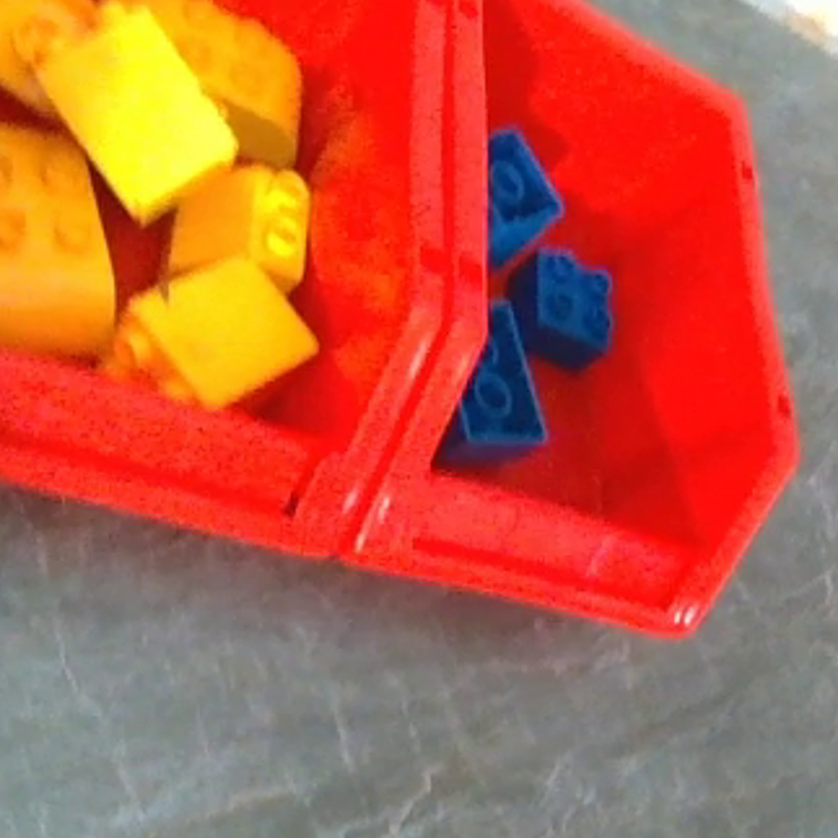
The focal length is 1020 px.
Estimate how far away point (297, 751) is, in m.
0.262
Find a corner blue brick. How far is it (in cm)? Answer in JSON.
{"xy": [522, 203], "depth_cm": 33.0}
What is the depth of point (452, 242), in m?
0.242
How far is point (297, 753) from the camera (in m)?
0.262
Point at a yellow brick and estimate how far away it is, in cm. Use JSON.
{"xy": [27, 14], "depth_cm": 25.9}
